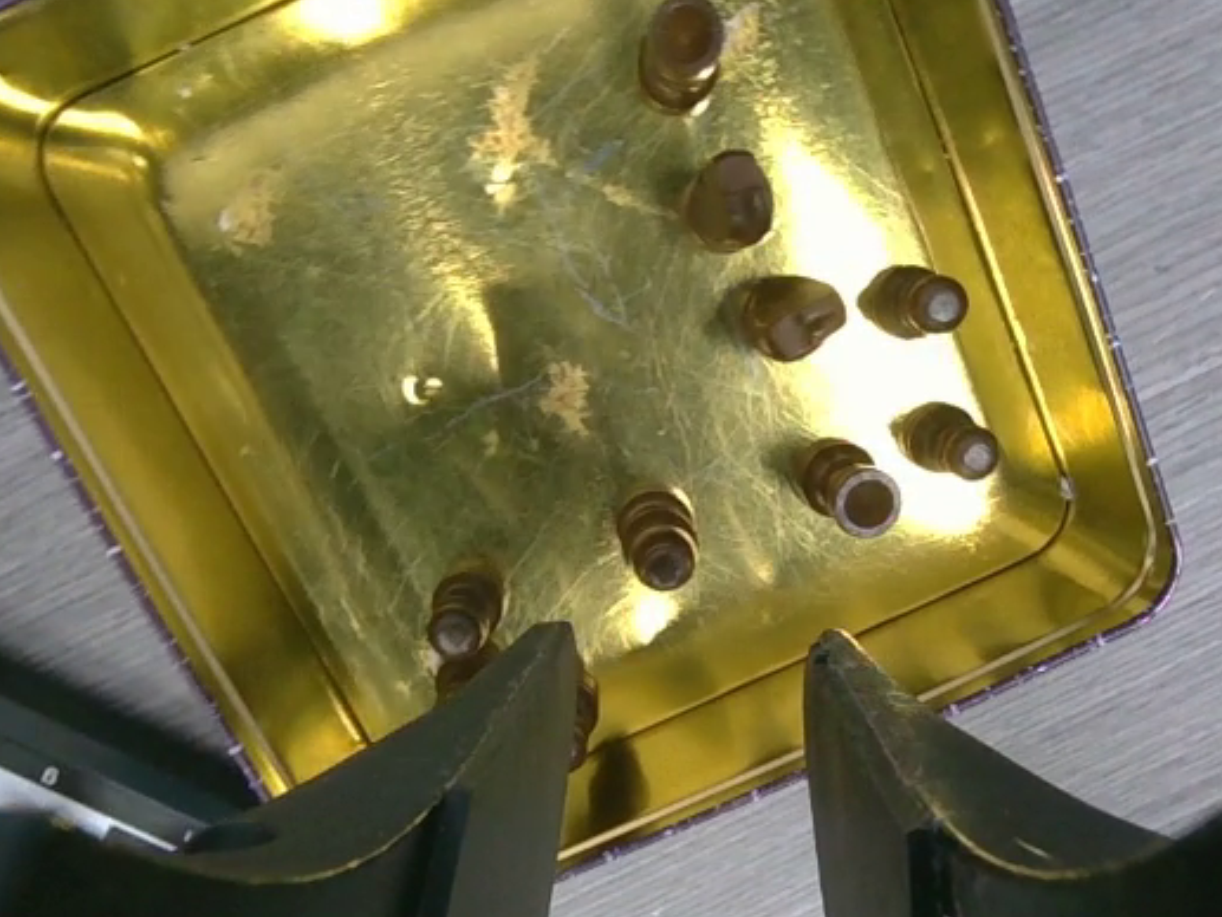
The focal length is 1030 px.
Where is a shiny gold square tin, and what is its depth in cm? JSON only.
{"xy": [294, 173], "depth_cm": 20.4}
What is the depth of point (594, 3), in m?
0.202
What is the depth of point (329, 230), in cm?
20.7
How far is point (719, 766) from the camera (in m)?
0.201
